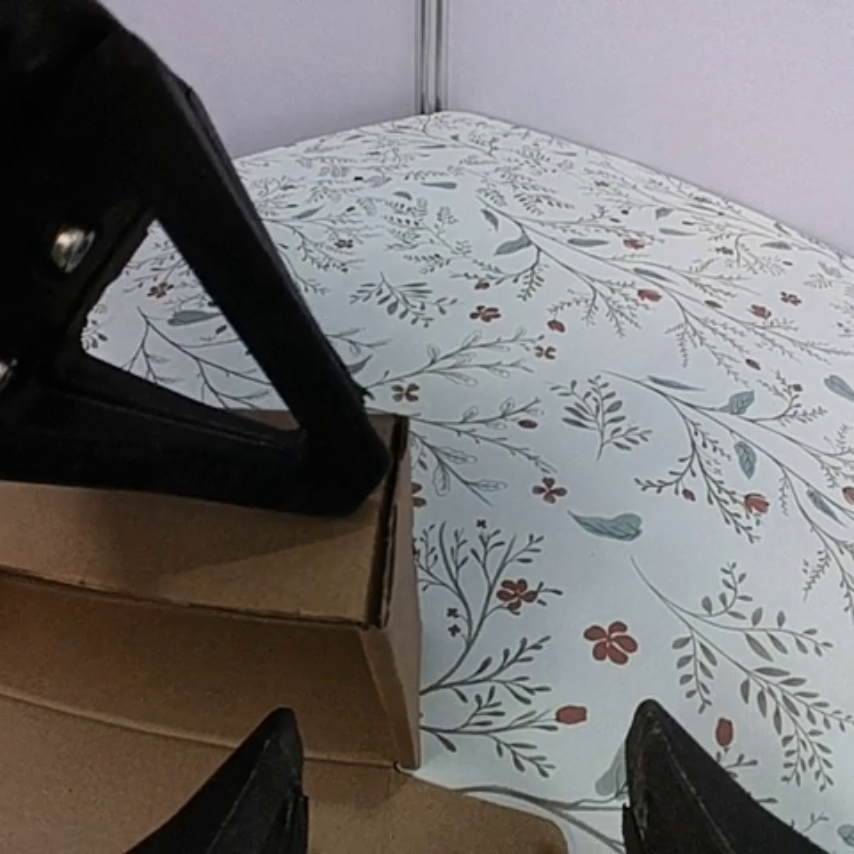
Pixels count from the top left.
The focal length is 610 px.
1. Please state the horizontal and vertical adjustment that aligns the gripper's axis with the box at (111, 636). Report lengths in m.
left by 0.118, down by 0.052
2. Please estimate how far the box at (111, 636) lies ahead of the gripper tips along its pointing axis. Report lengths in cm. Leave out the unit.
6.7
